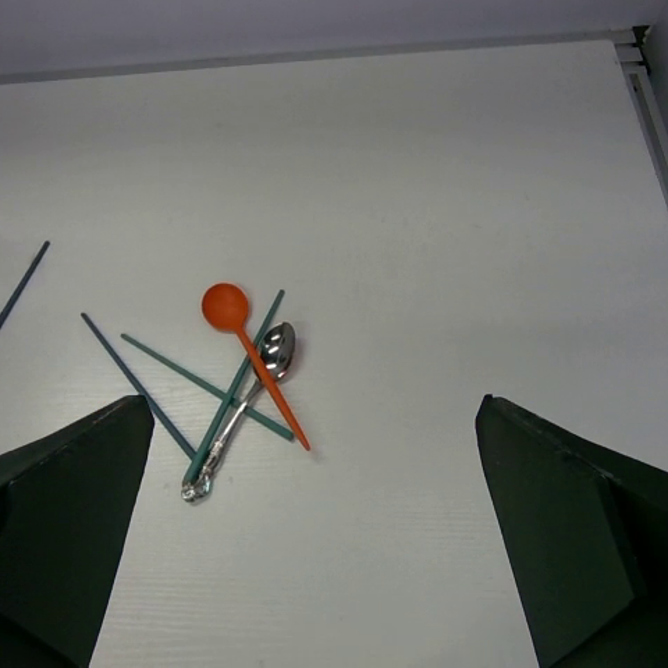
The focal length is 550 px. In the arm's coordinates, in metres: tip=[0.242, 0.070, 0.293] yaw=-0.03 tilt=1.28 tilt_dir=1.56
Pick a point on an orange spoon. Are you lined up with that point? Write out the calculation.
Orange spoon: at (226, 306)
Where the gripper would land if lowered vertically: (346, 517)
Offset right in the picture ~ -0.101 m
Offset up in the picture ~ 0.179 m
Picture right, in the arm's axes = (cos(yaw), sin(yaw)) = (cos(-0.03), sin(-0.03)) = (1.000, -0.030)
Picture up, in the arm's axes = (-sin(yaw), cos(yaw)) = (0.030, 1.000)
Move = offset right * picture right + offset up * picture up = -0.101 * (1.000, -0.030) + 0.179 * (0.030, 1.000) = (-0.096, 0.182) m
Target = tip + move = (0.242, 0.070) + (-0.096, 0.182) = (0.146, 0.252) m
Length of the move = sqrt((-0.096)**2 + 0.182**2) = 0.206 m
Lined up (within 0.02 m)? 0.206 >= 0.02, so no
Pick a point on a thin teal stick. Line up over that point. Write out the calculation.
Thin teal stick: at (177, 368)
Where the gripper would land if lowered vertically: (346, 517)
Offset right in the picture ~ -0.144 m
Offset up in the picture ~ 0.126 m
Picture right, in the arm's axes = (cos(yaw), sin(yaw)) = (cos(-0.03), sin(-0.03)) = (1.000, -0.030)
Picture up, in the arm's axes = (-sin(yaw), cos(yaw)) = (0.030, 1.000)
Move = offset right * picture right + offset up * picture up = -0.144 * (1.000, -0.030) + 0.126 * (0.030, 1.000) = (-0.140, 0.130) m
Target = tip + move = (0.242, 0.070) + (-0.140, 0.130) = (0.102, 0.200) m
Length of the move = sqrt((-0.140)**2 + 0.130**2) = 0.191 m
Lined up already (within 0.02 m)? 0.191 >= 0.02, so no
